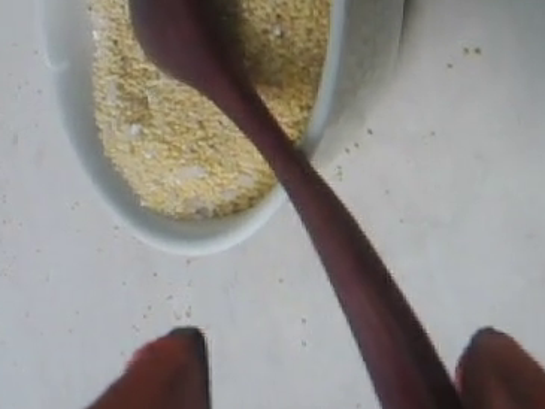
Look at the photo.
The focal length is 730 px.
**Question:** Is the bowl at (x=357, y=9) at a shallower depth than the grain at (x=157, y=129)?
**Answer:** Yep

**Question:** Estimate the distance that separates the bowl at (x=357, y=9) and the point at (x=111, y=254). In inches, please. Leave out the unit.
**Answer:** 8.3

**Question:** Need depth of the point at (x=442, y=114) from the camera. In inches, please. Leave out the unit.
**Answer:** 7.3

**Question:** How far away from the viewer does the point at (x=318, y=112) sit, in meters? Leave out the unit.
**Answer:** 0.145

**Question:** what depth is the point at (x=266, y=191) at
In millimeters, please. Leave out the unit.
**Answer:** 174

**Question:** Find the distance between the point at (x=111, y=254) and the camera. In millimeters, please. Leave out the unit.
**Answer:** 325

